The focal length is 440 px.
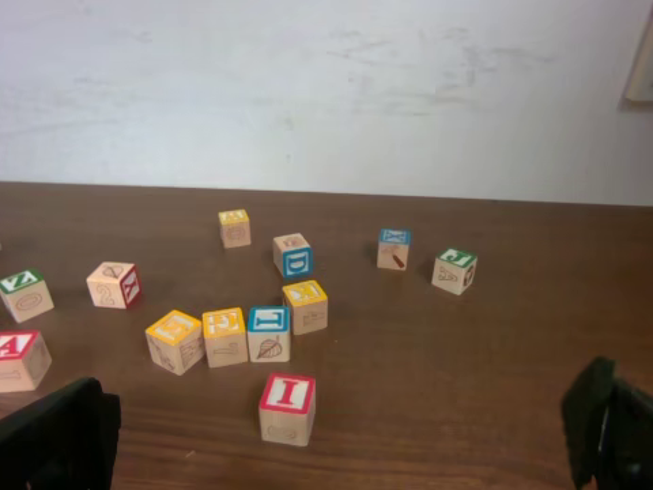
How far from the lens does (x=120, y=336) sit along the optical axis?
36.2 cm

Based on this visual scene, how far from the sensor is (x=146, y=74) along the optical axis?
1.847 feet

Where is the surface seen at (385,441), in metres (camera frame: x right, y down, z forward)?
(0.038, 0.126, 0.282)

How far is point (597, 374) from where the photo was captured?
8.8 cm

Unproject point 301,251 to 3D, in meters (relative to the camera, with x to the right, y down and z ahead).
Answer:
(-0.025, 0.006, 0.433)

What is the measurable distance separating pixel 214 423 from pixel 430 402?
0.148m

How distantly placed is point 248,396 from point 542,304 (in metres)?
0.279

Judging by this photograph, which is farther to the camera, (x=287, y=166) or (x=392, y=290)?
(x=287, y=166)

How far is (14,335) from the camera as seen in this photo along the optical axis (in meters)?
0.317

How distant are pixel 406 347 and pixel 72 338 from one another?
27.3 cm

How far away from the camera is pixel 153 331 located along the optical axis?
1.062ft

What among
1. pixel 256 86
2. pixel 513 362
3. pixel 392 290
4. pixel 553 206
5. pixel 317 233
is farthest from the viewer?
pixel 553 206

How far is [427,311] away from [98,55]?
509mm

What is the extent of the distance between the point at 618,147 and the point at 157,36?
0.605 meters

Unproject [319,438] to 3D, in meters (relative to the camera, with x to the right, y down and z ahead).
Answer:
(-0.005, 0.124, 0.282)

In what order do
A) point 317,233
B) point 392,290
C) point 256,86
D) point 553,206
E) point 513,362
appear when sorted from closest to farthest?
point 513,362, point 392,290, point 317,233, point 256,86, point 553,206

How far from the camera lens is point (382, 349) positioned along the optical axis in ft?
1.165

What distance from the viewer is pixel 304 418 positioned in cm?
26.4

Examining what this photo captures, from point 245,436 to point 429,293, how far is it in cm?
21.8

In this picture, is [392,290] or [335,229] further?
[335,229]

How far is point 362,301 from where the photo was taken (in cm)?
40.9

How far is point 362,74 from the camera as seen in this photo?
0.547m
